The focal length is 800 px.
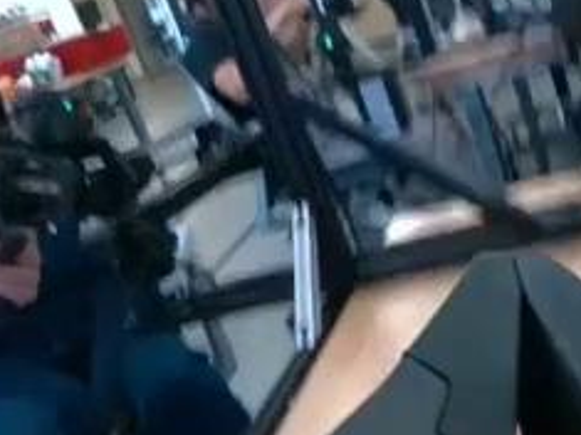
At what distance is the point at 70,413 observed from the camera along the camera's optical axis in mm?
1530

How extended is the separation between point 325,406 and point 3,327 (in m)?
1.118

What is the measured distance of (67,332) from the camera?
1639 millimetres

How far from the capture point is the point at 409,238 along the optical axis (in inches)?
36.23

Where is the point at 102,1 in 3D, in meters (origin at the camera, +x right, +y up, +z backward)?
(-1.026, 1.219, -4.680)

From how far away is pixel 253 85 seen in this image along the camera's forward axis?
817 mm

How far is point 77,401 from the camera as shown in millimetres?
1546

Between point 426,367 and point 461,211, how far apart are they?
880mm

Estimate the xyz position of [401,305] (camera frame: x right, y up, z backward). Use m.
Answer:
(0.115, -0.089, -0.823)

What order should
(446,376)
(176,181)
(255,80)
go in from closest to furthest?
1. (446,376)
2. (255,80)
3. (176,181)

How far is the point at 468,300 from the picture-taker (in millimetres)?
85

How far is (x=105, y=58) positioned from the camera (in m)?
4.255

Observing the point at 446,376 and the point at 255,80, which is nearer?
the point at 446,376

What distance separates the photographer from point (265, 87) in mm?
813

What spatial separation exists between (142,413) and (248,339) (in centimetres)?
22.3

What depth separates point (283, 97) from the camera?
0.817m

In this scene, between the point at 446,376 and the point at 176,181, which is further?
the point at 176,181

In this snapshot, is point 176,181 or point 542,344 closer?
point 542,344

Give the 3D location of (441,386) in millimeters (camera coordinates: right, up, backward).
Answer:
(13, -14, -67)

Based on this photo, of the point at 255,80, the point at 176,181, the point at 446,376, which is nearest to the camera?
the point at 446,376

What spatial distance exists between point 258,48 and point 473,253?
305 mm

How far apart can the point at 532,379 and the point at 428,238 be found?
82.2 centimetres

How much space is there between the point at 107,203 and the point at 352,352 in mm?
351
